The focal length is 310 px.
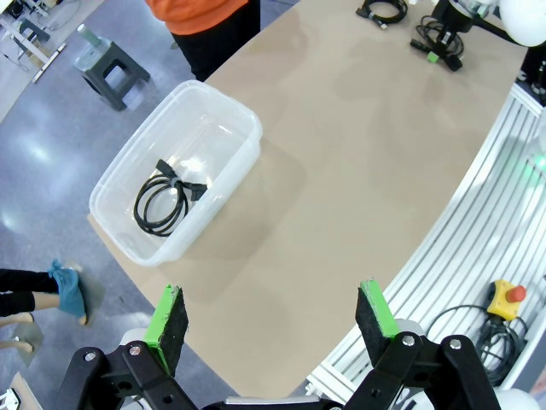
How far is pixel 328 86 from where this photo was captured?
637 millimetres

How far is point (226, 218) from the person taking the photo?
600mm

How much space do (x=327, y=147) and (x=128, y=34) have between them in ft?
7.861

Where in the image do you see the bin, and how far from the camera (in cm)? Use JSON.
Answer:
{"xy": [231, 104], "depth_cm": 53.2}

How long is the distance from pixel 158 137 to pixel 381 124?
1.511ft

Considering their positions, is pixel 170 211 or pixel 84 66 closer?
pixel 170 211

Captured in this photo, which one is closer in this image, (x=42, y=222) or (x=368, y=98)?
(x=368, y=98)

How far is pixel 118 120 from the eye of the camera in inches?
73.48

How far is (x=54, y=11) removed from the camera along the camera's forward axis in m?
2.602

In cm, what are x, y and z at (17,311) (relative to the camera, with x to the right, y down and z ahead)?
(-124.5, 49.1, 109.0)

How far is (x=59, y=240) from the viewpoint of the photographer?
1.732 m

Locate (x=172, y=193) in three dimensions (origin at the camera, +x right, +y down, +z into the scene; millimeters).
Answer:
(-203, -37, 619)

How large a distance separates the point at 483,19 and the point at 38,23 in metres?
4.572

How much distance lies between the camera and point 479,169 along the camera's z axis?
2.211 ft

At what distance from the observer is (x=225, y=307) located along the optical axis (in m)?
0.558

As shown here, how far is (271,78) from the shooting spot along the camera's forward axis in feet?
2.185

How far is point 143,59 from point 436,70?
206.7 centimetres

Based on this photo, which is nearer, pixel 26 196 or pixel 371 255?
pixel 371 255
